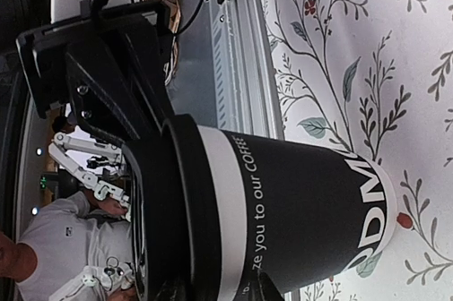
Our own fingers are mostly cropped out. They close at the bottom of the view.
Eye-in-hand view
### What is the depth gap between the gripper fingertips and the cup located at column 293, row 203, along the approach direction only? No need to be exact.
2 centimetres.

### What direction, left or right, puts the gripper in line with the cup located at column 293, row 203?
Right.

